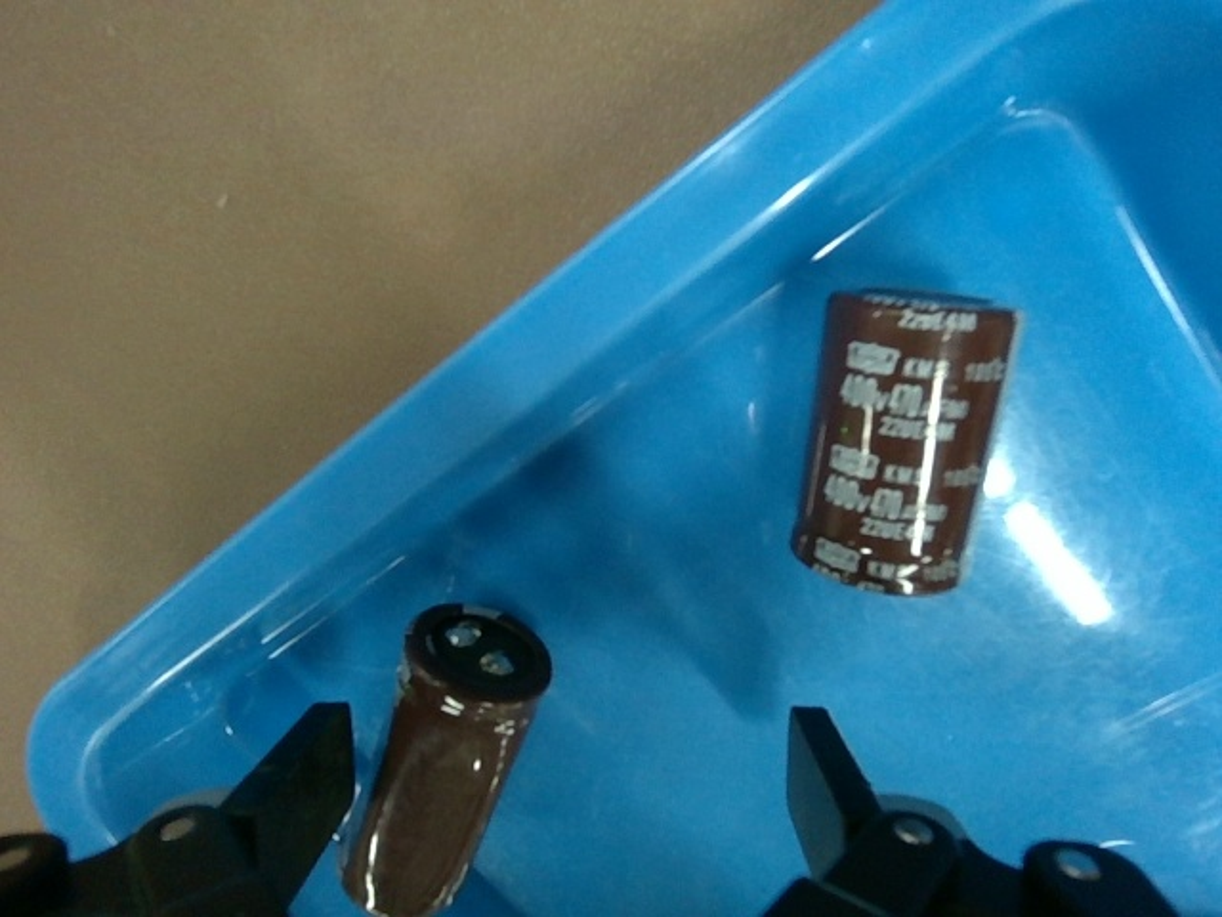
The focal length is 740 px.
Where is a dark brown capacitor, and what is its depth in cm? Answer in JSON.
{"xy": [913, 367], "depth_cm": 10.8}
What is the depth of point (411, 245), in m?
0.138
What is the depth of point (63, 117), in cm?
13.5
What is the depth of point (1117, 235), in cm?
12.6
